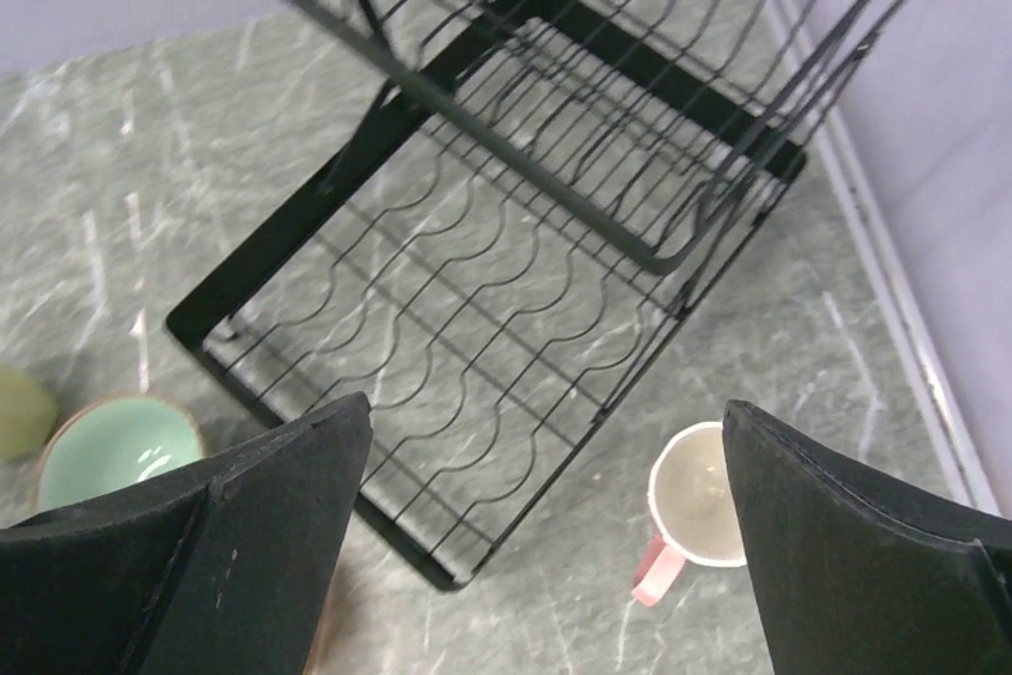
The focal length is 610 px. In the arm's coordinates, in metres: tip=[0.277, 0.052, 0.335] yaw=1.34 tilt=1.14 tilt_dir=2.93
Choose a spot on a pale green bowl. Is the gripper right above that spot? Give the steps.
Pale green bowl: pixel (130, 439)
Where the gripper would land: (583, 473)
Error right in the picture ~ -0.330 m
Error up in the picture ~ 0.021 m
Picture right, in the arm's axes = (cos(yaw), sin(yaw)) = (cos(1.34), sin(1.34)) = (0.229, 0.973)
Picture up, in the arm's axes = (-sin(yaw), cos(yaw)) = (-0.973, 0.229)
Move = error right * picture right + error up * picture up = -0.330 * (0.229, 0.973) + 0.021 * (-0.973, 0.229) = (-0.096, -0.316) m
Target = tip + move = (0.277, 0.052) + (-0.096, -0.316) = (0.181, -0.264) m
Distance to move = sqrt((-0.096)**2 + (-0.316)**2) = 0.330 m
Lined up (within 0.02 m)? 0.330 >= 0.02, so no
